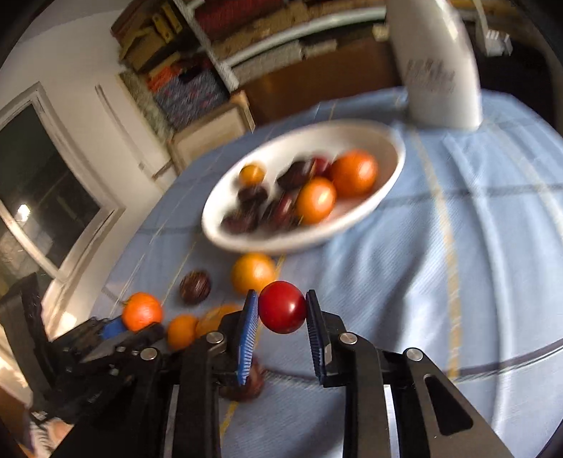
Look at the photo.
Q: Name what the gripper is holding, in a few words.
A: A small, round, shiny red fruit
Q: Need depth of the spot at <401, 277> from the camera. Measure in millimetres. Roughly is fine. Format: JSON
A: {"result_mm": 146}
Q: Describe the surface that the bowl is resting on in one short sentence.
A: The bowl is on a table covered with a blue cloth that has pale and yellowish stripes.
Q: Looking at this photo, is the spot at <168, 256> or the small red fruit at <283, 307> farther from where the picture was taken? Format: JSON
A: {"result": "spot at <168, 256>"}
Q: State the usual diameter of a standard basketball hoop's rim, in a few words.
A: About 18 inches (46 cm)
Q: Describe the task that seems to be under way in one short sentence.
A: Someone seems to be using a hand-held gripper to move fruit between the table and a white bowl.
